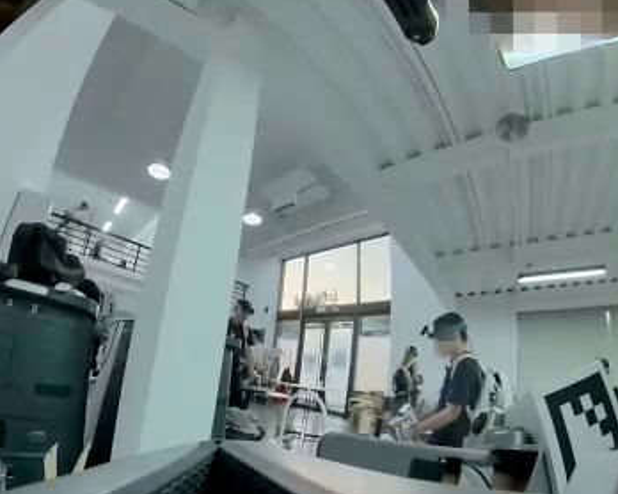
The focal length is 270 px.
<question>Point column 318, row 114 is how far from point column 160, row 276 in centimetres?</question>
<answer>159</answer>
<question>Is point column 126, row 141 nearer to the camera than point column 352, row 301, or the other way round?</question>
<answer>point column 126, row 141</answer>
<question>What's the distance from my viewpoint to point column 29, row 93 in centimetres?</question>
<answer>86</answer>
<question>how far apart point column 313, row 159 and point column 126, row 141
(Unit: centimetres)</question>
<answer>397</answer>
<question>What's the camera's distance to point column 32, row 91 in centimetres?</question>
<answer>89</answer>
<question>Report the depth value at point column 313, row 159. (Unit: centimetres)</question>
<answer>604</answer>
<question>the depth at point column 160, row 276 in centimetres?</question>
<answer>67</answer>
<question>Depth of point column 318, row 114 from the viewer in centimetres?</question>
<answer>184</answer>
